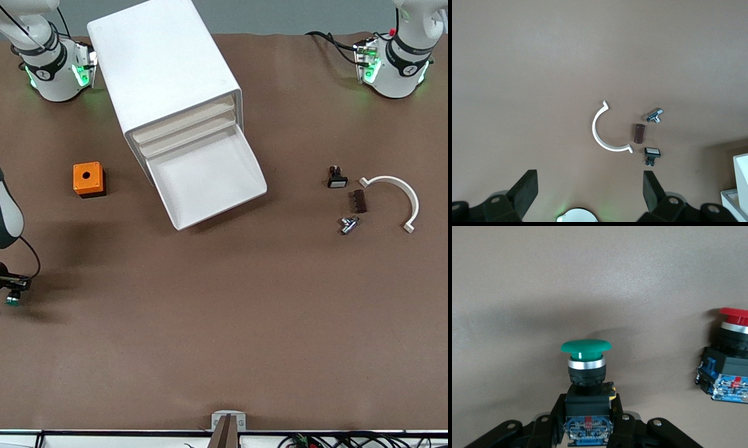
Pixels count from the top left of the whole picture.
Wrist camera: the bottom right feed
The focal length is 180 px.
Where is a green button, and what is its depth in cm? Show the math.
Location: (586, 347)
Edges: (561, 350), (607, 350)
Size in the image = 607 - 561 = 46 px
True size ≈ 3.4 cm
Depth = focal length · true size / size in the image = 180 · 3.4 / 46 = 13.3 cm
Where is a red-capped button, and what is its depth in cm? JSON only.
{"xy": [733, 314], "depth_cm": 13.7}
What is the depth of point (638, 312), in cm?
15.7
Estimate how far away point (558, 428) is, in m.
0.123
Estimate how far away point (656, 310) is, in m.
0.157
